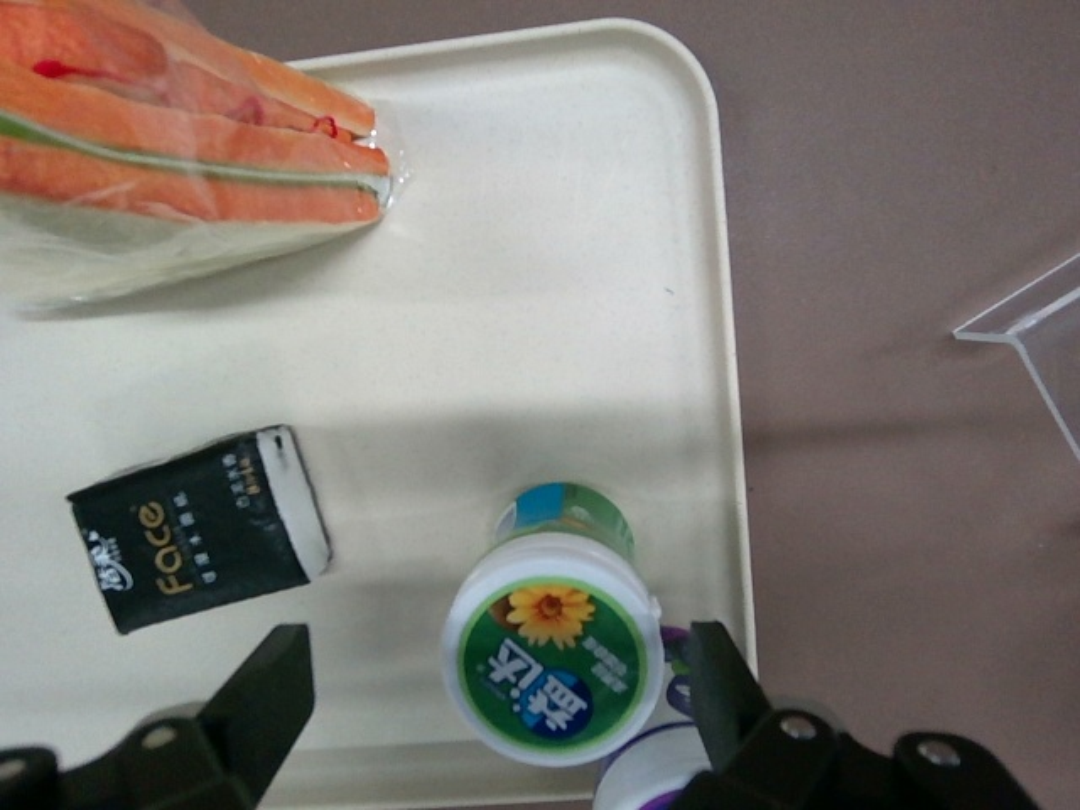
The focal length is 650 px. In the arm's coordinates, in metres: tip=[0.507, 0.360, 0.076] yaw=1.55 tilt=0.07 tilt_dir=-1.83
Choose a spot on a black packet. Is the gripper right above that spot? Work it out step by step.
Black packet: at (199, 530)
Where the gripper would land: (506, 629)
Offset right in the picture ≈ -0.107 m
Offset up in the picture ≈ 0.008 m
Picture right, in the arm's axes = (cos(yaw), sin(yaw)) = (cos(1.55), sin(1.55)) = (0.021, 1.000)
Picture up, in the arm's axes = (-sin(yaw), cos(yaw)) = (-1.000, 0.021)
Move = offset right × picture right + offset up × picture up = -0.107 × (0.021, 1.000) + 0.008 × (-1.000, 0.021) = (-0.010, -0.107) m
New position = tip + move = (0.507, 0.360) + (-0.010, -0.107) = (0.497, 0.253) m
Length of the move = √((-0.010)² + (-0.107)²) = 0.107 m
Lined up (within 0.02 m)? 0.107 ≥ 0.02, so no
